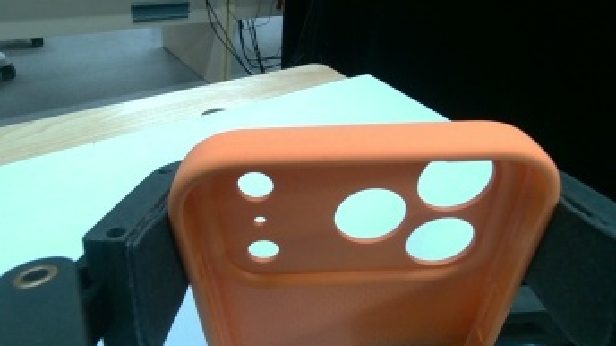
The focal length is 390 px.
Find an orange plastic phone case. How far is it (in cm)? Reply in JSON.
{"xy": [326, 298], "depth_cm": 9.5}
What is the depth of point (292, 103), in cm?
49.1
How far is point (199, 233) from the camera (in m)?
0.08
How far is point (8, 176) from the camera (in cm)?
31.1
